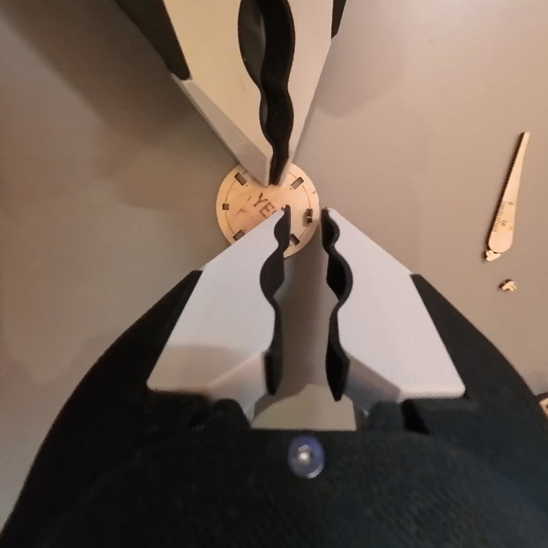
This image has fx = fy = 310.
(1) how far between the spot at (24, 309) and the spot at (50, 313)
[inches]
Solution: Roughly 0.6 inches in a straight line.
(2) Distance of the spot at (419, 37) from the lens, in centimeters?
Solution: Its depth is about 12.8 centimeters.
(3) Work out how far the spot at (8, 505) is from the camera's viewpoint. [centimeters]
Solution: Looks like 23.9 centimeters.
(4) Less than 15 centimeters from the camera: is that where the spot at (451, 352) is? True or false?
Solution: true
